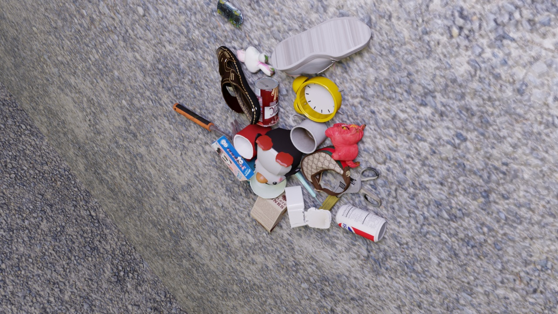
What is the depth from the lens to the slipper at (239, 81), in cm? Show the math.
Opposite edges: (217, 48), (254, 124)
Physical size parallel to the image plane ≈ 23.6 cm
Size in pixels = √((254 - 217)² + (124 - 48)²) = 85 px
Focal length ≈ 400 px
Distance from the camera = focal length · physical size / size in pixels = 400 · 23.6 / 85 = 111.1 cm
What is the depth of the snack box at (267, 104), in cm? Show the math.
Opposite edges: (266, 77), (266, 126)
Physical size parallel to the image plane ≈ 13.9 cm
Size in pixels = 126 - 77 = 49 px
Distance from the camera = focal length · physical size / size in pixels = 400 · 13.9 / 49 = 113.5 cm
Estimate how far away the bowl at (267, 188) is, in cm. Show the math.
Opposite edges: (249, 180), (284, 188)
Physical size parallel to the image plane ≈ 11.9 cm
Size in pixels = √((284 - 249)² + (188 - 180)²) = 36 px
Distance from the camera = focal length · physical size / size in pixels = 400 · 11.9 / 36 = 132.2 cm
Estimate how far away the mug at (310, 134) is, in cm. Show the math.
Opposite edges: (308, 118), (308, 153)
Physical size parallel to the image plane ≈ 9.6 cm
Size in pixels = 153 - 118 = 35 px
Distance from the camera = focal length · physical size / size in pixels = 400 · 9.6 / 35 = 109.7 cm
